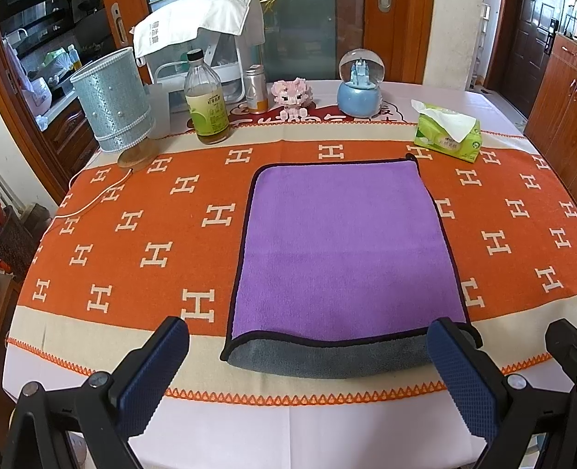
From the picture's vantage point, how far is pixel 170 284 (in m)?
0.365

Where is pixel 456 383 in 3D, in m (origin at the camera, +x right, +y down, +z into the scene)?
(0.059, 0.053, 0.078)

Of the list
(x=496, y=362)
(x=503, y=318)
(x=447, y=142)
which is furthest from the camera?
(x=447, y=142)

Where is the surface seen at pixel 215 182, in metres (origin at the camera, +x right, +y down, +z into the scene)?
(-0.128, -0.090, 0.482)

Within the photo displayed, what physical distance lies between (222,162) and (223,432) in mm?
442

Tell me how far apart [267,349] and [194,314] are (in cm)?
11.4

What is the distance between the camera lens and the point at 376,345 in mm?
280

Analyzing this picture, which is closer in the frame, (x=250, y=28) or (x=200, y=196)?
(x=200, y=196)

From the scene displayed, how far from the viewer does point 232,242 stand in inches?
15.75

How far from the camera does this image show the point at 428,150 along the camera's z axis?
49.9 centimetres

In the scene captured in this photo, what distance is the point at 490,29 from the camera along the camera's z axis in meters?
1.835

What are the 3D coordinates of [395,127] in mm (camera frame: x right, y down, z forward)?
(228, -231, 551)

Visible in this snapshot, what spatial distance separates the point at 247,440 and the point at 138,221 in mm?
378

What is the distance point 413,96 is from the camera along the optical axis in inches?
25.76

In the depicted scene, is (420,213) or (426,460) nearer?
(426,460)

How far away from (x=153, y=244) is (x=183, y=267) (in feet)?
0.249

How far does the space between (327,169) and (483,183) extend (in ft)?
0.976

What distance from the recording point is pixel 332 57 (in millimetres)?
738

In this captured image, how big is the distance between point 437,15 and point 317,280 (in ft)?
2.578

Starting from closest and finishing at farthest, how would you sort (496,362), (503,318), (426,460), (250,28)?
(426,460) < (496,362) < (503,318) < (250,28)

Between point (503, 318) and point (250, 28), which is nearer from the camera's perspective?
point (503, 318)

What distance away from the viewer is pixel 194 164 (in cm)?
52.3

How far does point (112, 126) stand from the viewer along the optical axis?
16.98 inches
